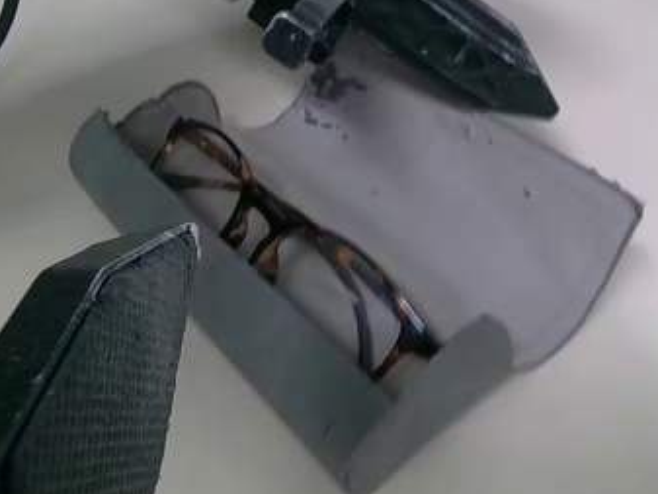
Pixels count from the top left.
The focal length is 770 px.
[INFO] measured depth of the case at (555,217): 248 mm
